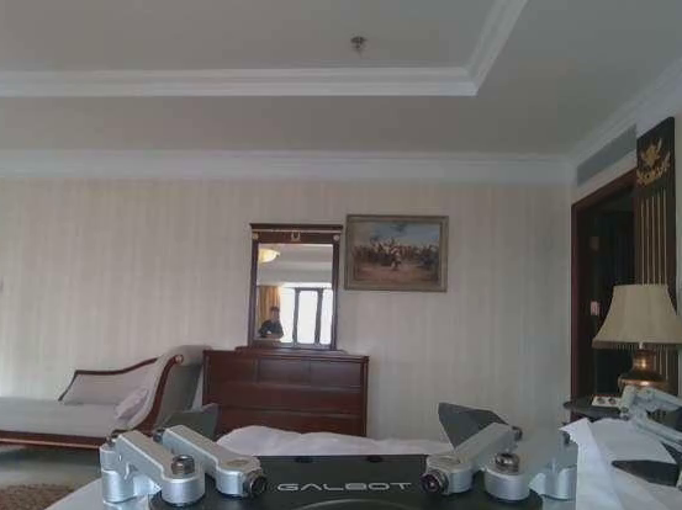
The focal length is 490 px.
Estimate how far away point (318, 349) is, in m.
3.822
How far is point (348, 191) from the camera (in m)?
3.973
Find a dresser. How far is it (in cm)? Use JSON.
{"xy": [283, 388], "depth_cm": 341.3}
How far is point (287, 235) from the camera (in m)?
3.923
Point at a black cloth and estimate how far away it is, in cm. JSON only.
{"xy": [271, 329], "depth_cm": 389.0}
